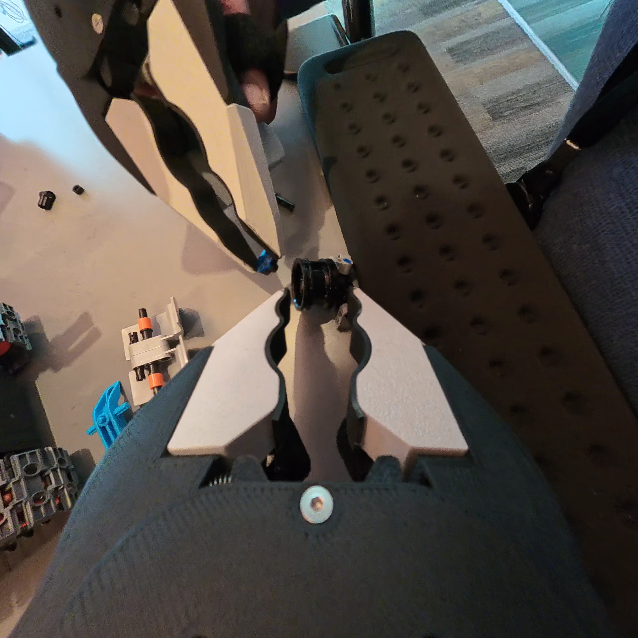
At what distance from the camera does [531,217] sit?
14.9cm

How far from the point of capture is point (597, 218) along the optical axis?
11.8cm

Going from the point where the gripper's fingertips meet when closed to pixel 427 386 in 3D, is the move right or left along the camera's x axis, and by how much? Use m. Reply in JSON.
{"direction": "right", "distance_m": 0.031}

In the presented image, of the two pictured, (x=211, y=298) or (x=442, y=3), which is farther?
(x=442, y=3)

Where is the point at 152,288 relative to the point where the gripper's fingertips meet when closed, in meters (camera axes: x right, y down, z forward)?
(-0.124, -0.007, 0.048)

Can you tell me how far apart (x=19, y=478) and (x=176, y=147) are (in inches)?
7.30

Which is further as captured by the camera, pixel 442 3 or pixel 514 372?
pixel 442 3

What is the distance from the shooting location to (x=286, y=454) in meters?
0.152

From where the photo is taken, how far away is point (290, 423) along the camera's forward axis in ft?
0.513

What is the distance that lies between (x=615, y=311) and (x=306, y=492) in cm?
15.0

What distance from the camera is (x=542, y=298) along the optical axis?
0.135 m

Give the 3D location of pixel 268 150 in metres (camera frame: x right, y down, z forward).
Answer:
(-0.028, -0.093, 0.147)

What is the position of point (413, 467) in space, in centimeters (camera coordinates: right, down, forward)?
(2.2, 3.5, 6.3)

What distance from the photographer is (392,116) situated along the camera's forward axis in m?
0.182

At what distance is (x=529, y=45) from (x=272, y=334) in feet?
8.037

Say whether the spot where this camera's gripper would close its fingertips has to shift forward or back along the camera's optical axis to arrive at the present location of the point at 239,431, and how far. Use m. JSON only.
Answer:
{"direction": "back", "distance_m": 0.086}

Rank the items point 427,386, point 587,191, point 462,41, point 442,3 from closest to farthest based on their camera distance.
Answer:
1. point 427,386
2. point 587,191
3. point 462,41
4. point 442,3

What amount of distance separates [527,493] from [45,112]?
18.55 inches

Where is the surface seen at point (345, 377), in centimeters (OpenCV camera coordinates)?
(1.6, 3.5, 15.9)

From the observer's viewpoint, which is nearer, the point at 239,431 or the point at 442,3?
the point at 239,431

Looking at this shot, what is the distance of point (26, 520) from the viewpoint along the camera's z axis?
128 mm

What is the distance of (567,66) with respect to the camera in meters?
1.450

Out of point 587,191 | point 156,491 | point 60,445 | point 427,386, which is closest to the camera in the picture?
point 156,491

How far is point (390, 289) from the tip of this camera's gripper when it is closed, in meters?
0.040

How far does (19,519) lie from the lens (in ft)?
0.430

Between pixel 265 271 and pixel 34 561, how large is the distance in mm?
220

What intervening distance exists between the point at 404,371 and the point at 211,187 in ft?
0.443
